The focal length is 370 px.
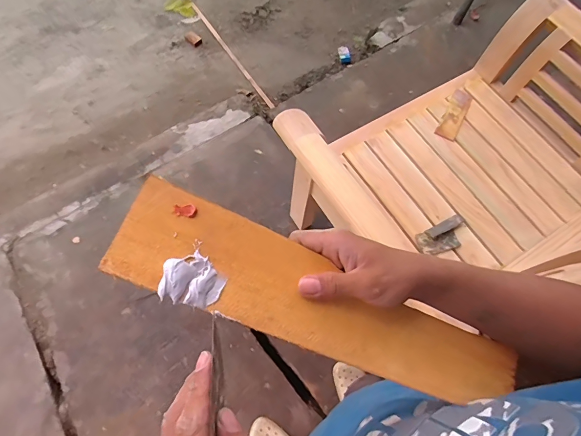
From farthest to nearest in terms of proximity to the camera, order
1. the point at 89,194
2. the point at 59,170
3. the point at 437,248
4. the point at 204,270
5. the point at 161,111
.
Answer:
the point at 161,111 > the point at 59,170 > the point at 89,194 > the point at 437,248 > the point at 204,270

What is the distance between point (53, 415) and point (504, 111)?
175.8 cm

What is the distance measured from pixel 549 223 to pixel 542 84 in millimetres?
435

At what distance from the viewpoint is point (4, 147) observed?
5.672ft

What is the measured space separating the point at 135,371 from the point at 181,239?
1132mm

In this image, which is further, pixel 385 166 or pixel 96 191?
pixel 96 191

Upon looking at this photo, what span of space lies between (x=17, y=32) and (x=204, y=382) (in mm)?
2488

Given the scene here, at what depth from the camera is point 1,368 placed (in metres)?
1.182

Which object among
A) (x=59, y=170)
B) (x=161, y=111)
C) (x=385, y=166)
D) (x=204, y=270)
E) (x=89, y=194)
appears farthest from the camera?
(x=161, y=111)

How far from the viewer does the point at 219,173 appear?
59.08 inches

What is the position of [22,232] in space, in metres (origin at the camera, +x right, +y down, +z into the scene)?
(-1.006, 0.056, 1.396)

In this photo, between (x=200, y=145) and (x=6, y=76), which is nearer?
(x=200, y=145)

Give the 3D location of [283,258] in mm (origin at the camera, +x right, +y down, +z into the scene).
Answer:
(-6, 33, 309)

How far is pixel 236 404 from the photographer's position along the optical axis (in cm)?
120.8

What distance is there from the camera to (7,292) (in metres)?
1.324

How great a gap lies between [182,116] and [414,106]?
112.0cm

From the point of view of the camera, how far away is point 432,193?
1.083 m

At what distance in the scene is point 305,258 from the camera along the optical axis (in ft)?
1.040

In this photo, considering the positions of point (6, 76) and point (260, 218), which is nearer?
point (260, 218)

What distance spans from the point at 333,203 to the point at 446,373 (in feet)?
1.620

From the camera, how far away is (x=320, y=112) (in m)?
1.729

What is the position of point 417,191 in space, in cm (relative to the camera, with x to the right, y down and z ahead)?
(37.0, -7.6, 108.2)

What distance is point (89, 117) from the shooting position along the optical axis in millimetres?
1815
